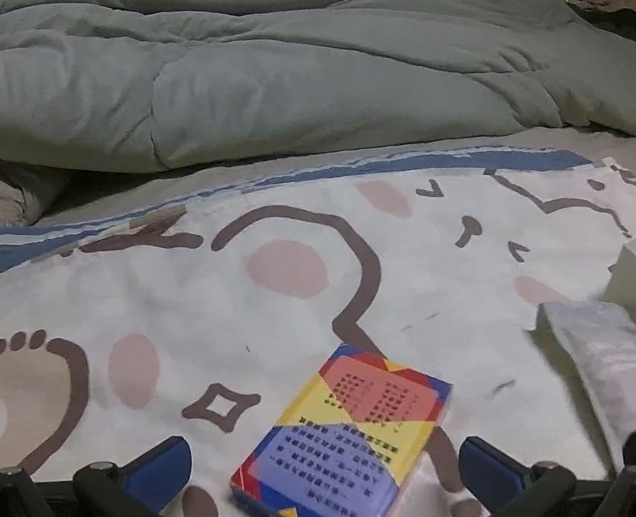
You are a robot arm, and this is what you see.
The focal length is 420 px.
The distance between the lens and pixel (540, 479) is 77 mm.
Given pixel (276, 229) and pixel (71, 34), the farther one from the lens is pixel (71, 34).
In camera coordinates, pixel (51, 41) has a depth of 377 mm.
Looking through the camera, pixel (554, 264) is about 291 mm away.
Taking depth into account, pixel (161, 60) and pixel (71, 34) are 152 mm apart.
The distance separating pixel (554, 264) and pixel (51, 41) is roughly 576 mm.
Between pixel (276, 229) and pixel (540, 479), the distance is 220 mm.
